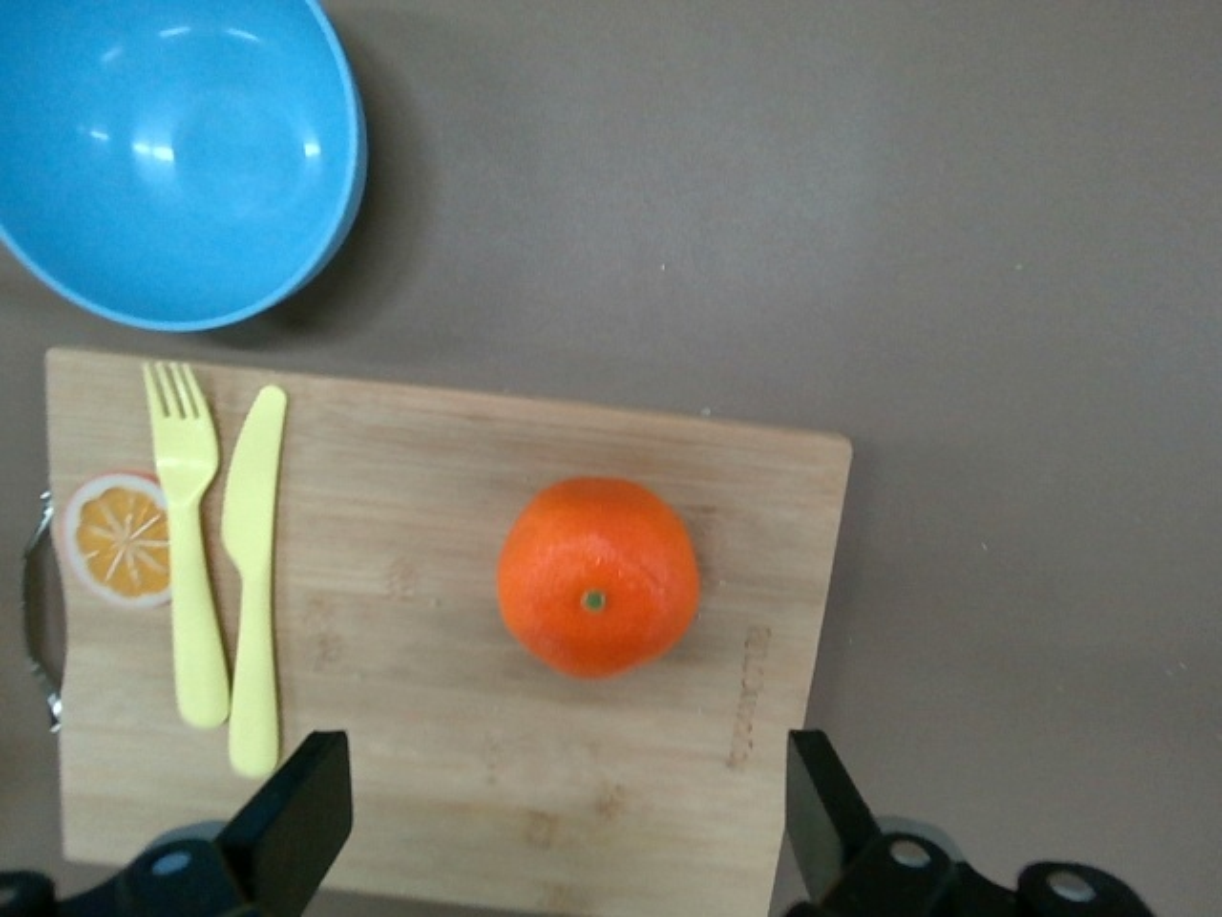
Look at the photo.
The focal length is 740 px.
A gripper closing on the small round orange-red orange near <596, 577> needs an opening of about 2.9 inches.
